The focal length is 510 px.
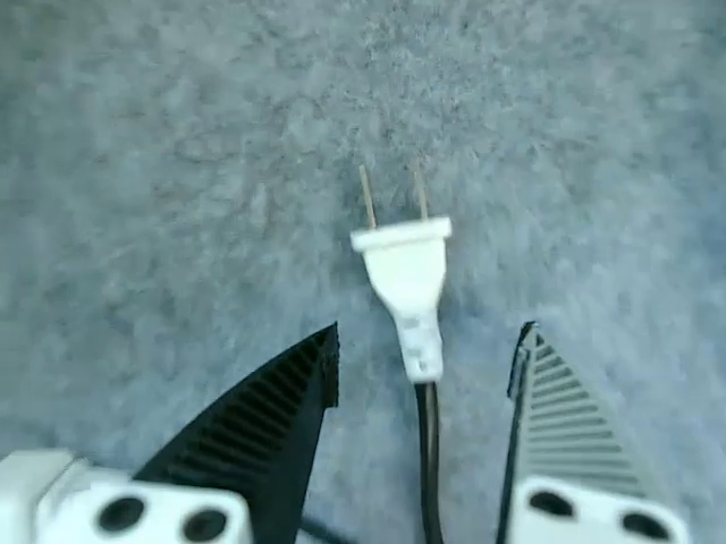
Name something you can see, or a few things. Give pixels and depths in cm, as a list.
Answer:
- grey worktop (170, 170): 13.9 cm

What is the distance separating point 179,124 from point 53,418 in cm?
9.7

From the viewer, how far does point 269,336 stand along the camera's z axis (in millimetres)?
141

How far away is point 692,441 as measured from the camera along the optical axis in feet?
0.421

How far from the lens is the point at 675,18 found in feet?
0.381

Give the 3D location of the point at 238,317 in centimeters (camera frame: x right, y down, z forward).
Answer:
(-3.4, 1.3, 14.2)

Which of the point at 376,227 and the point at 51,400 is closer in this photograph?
the point at 376,227

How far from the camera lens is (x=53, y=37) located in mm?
138

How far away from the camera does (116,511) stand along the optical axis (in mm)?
74

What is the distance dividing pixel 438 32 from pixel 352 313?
0.073 metres

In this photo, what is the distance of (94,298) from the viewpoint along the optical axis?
14.7 centimetres

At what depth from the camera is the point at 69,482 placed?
144mm

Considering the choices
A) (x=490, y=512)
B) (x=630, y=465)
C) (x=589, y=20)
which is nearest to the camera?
(x=630, y=465)

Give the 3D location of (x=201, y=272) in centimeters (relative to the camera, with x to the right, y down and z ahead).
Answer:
(-4.4, 0.0, 14.1)

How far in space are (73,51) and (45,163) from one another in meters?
0.031

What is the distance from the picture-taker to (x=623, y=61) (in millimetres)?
119

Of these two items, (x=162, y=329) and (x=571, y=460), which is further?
(x=162, y=329)

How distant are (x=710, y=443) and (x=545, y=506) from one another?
0.081m
